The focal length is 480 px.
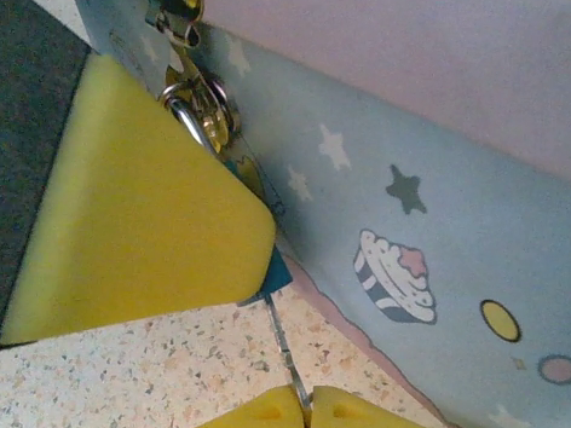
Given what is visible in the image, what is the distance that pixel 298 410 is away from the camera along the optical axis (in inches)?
3.10

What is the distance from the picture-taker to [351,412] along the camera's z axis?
79 mm

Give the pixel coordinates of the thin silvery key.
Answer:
(286, 348)

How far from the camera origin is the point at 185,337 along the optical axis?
0.174 metres

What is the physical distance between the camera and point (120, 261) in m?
0.058

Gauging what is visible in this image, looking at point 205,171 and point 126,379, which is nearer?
point 205,171

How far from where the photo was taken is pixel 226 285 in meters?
0.074

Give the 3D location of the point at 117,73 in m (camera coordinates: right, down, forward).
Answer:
(-0.020, -0.017, 0.057)

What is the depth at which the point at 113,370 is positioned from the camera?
0.590ft

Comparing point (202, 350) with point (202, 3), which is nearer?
point (202, 3)

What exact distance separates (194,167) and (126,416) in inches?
5.33

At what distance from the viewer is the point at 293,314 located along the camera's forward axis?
161 mm

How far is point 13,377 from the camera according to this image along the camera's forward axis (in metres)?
0.199

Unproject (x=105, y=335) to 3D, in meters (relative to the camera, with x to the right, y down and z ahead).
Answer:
(-0.072, 0.049, 0.191)

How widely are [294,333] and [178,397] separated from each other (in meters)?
0.047

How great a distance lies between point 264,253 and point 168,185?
2.4 cm

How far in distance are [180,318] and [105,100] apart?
0.136 m

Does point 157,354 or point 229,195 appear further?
point 157,354
